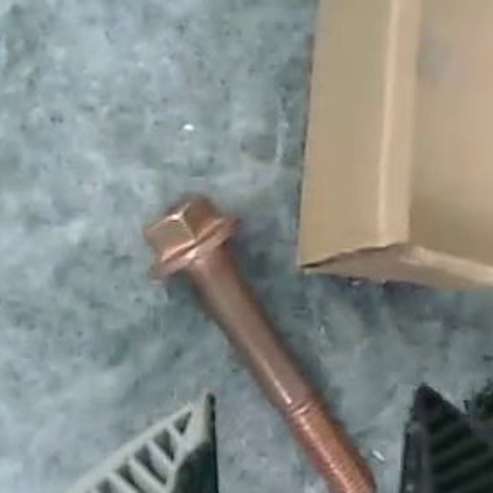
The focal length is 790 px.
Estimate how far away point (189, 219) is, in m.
0.154
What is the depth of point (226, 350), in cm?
16.6
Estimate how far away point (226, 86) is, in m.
0.165
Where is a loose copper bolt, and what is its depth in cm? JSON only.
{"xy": [259, 347], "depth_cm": 16.0}
